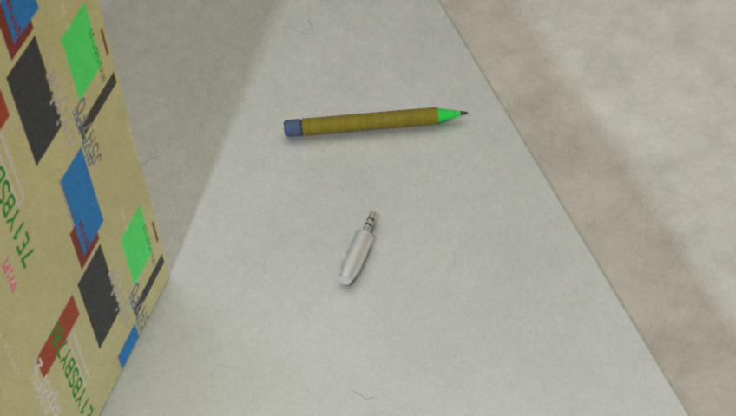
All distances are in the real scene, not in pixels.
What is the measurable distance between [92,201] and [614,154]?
3.393ft

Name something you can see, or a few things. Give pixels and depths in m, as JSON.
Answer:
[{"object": "pen", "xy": [368, 120], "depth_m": 0.667}]

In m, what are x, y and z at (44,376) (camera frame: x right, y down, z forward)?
(-0.118, 0.062, 0.519)

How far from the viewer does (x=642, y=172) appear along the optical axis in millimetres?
1478

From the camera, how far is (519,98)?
1561 millimetres

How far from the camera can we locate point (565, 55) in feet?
5.25

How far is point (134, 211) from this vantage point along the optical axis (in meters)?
0.57

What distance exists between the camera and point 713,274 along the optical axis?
1386 mm

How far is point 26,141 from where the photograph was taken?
47.2 cm

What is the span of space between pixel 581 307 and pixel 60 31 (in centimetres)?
24.7

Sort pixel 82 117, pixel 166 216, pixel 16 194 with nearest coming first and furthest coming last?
pixel 16 194
pixel 82 117
pixel 166 216

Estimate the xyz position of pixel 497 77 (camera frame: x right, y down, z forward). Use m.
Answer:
(0.144, -0.145, 1.585)

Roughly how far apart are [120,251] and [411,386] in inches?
5.07

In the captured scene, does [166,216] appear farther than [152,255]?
Yes

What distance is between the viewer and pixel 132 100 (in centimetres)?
69.5

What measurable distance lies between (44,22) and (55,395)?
0.14 meters

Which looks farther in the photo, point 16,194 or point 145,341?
point 145,341

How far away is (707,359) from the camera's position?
4.334 feet
